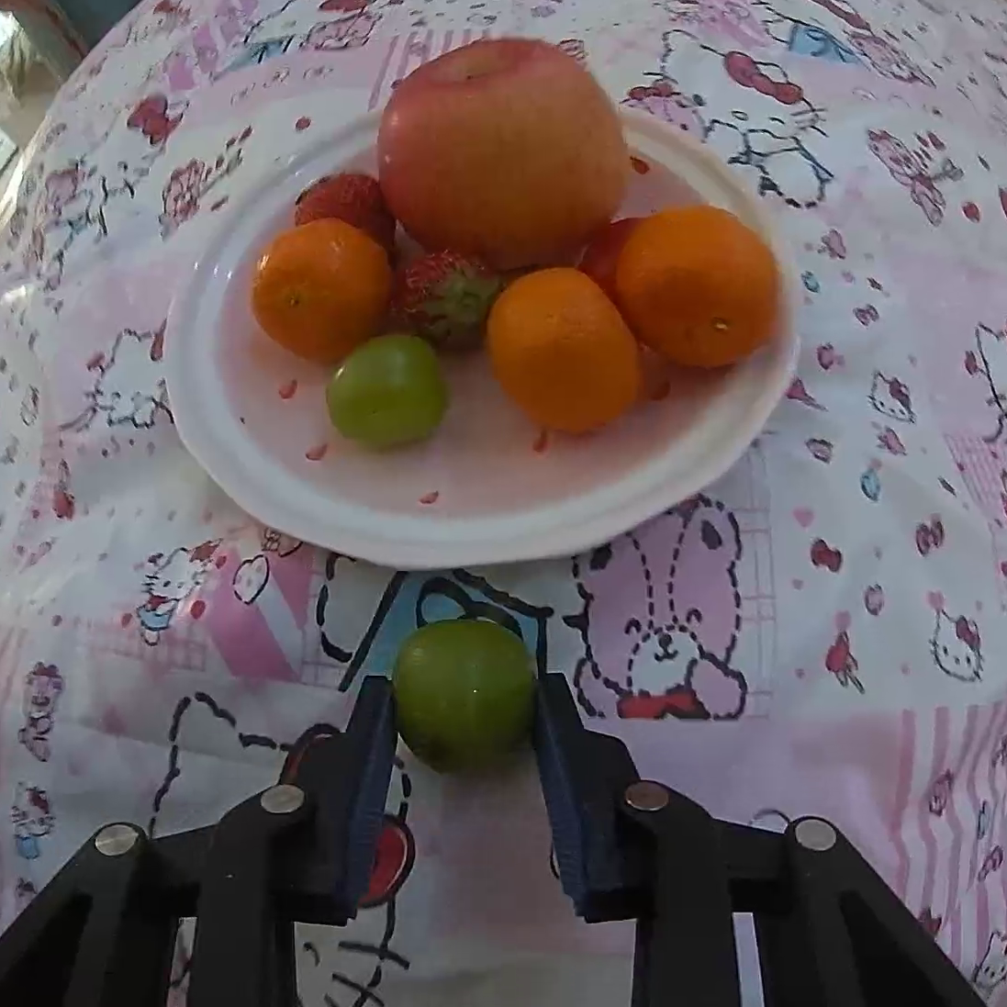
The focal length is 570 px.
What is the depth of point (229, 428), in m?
0.151
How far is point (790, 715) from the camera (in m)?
0.115
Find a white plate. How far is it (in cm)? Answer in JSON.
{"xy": [487, 528], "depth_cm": 12.9}
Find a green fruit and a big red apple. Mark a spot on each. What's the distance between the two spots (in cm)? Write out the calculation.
Green fruit: pixel (385, 392), depth ≈ 14.1 cm
Big red apple: pixel (499, 151), depth ≈ 12.2 cm
Gap across the image ≈ 7.0 cm
Depth gap = 14.1 − 12.2 = 1.9 cm
Total distance = √(gap across the image² + depth gap²) = √(7.0² + 1.9²) = 7.3 cm
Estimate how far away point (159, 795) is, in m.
0.132
